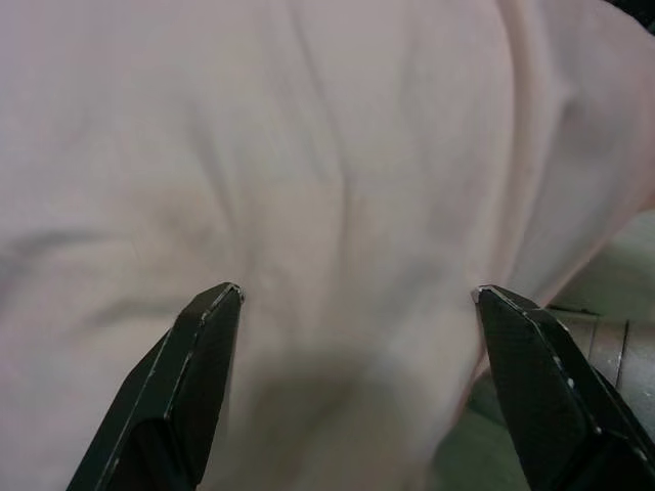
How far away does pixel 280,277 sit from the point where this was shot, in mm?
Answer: 114 mm
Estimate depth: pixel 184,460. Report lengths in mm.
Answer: 75 mm
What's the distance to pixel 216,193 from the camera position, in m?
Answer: 0.116 m
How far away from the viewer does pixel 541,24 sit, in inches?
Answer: 5.2 in
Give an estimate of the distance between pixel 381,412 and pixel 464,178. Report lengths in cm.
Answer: 6.8 cm
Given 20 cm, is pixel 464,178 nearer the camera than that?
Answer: Yes
